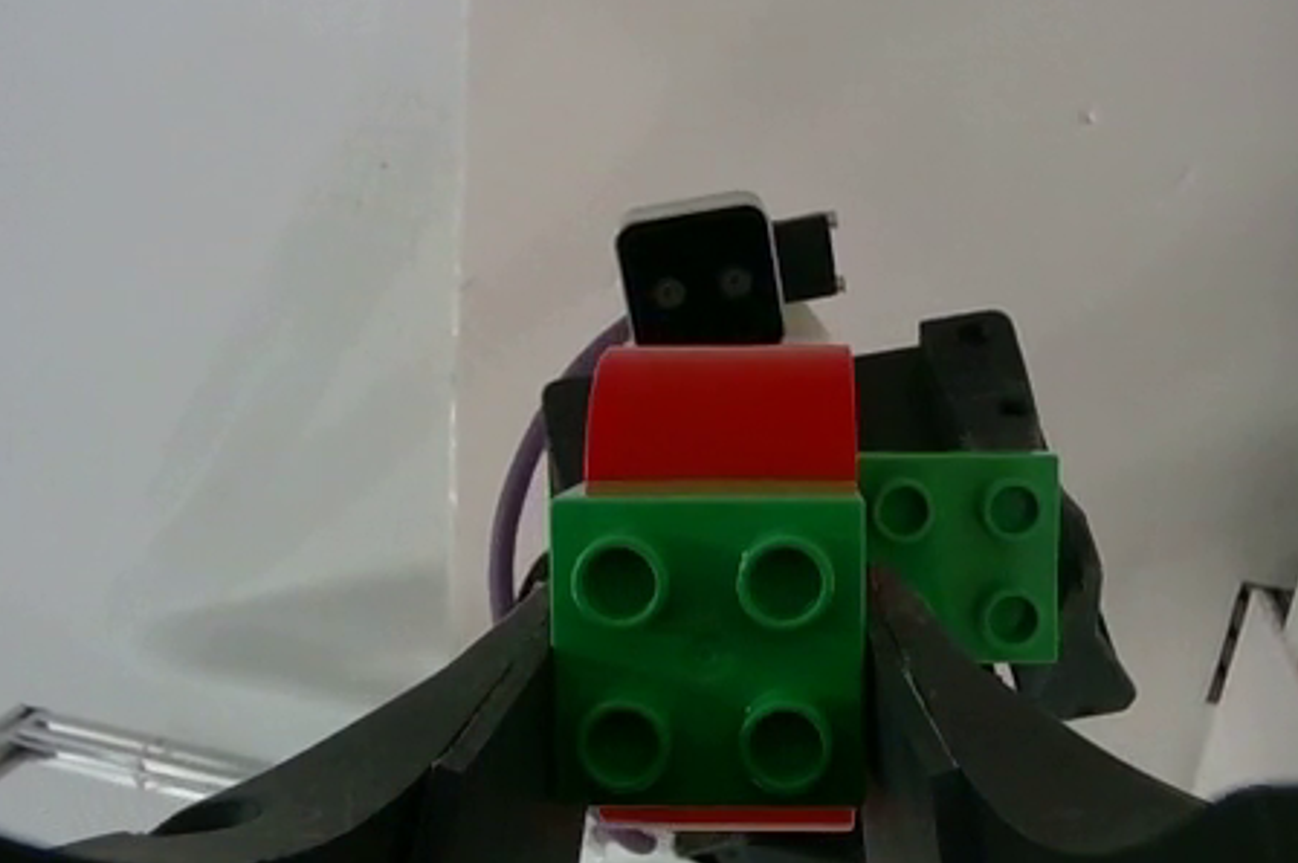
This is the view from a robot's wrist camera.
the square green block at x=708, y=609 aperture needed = 31 millimeters
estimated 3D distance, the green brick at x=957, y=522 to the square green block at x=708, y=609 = 65 millimeters
